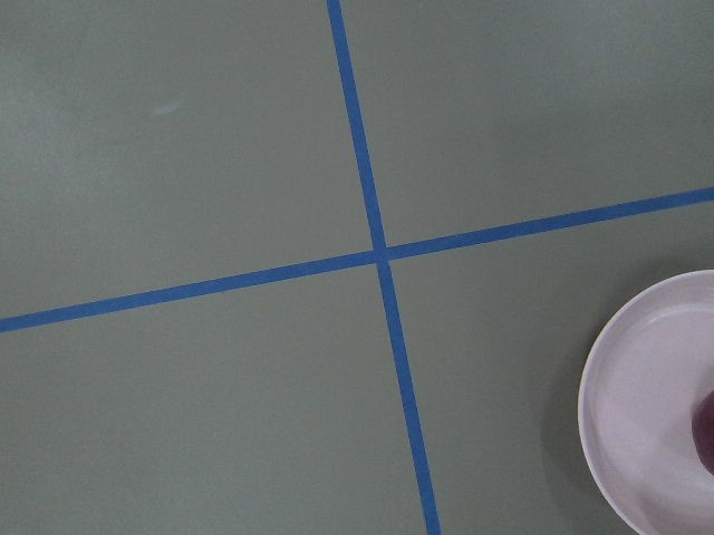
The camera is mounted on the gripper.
(1) Compute the depth of the spot at (694, 45) in camera coordinates. In metres, please. Number only.
Solution: 0.398
(2) Depth to the spot at (351, 70), please. In metres, please. Number only.
Solution: 0.402
(3) How far is it from the spot at (551, 213) over to the spot at (138, 447)? In metres, please. Number only.
Solution: 0.357
(4) Tell me how far into the scene the spot at (138, 447) sits, measured from the camera. In metres, please. Number only.
Solution: 0.387
(5) So how far is the spot at (694, 45) from the spot at (68, 134)? In metres, please. Number only.
Solution: 0.491
(6) How far is the spot at (551, 213) from where the picture was taken? In metres, please. Number only.
Solution: 0.392
(7) In three-dimensional space, how far apart are the spot at (69, 376) and the spot at (47, 434)? In metres, please. Number only.
Solution: 0.046
